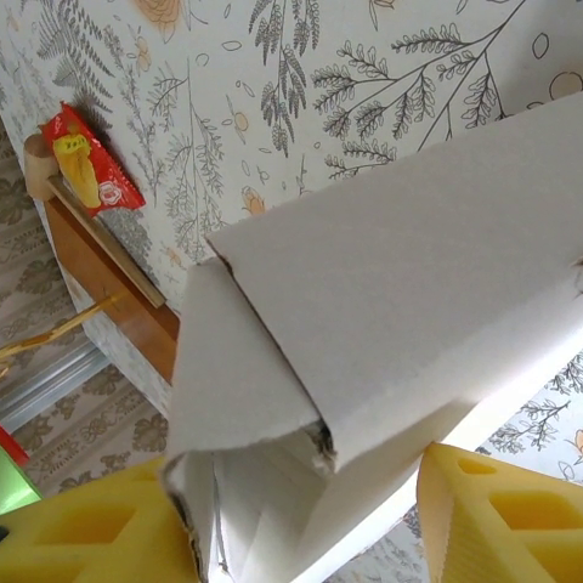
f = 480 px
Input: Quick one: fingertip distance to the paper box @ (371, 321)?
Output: About 4.0 centimetres.
